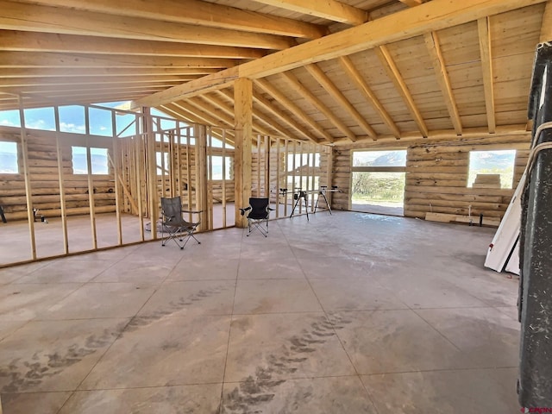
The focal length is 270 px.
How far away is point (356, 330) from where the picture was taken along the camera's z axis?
2162 millimetres

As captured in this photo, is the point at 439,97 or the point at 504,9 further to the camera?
the point at 439,97

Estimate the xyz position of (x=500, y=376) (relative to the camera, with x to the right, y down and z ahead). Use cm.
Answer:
(139, 105, 167)

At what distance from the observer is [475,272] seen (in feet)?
11.6

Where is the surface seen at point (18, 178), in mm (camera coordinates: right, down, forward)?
(-6665, -748, 6965)

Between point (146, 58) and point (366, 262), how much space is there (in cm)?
475

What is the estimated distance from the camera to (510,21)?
391 centimetres

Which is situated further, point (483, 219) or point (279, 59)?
point (483, 219)

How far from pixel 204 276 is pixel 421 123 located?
6.45 m

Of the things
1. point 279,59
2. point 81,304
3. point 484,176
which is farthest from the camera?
point 484,176

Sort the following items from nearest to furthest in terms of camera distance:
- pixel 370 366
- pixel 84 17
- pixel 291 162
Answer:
1. pixel 370 366
2. pixel 84 17
3. pixel 291 162

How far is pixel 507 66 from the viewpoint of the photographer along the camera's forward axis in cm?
469

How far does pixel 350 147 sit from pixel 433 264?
6.06 meters

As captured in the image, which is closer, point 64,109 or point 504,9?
point 504,9

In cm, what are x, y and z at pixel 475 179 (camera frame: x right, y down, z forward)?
(528, -72, 712)

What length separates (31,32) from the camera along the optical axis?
323 centimetres

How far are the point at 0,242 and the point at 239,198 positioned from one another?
14.1 feet

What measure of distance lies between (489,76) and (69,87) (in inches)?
303

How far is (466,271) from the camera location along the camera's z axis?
360cm

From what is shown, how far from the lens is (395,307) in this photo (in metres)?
2.55

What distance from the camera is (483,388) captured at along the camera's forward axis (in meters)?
1.58

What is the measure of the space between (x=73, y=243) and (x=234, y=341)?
4.25m

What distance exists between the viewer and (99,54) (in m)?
4.01
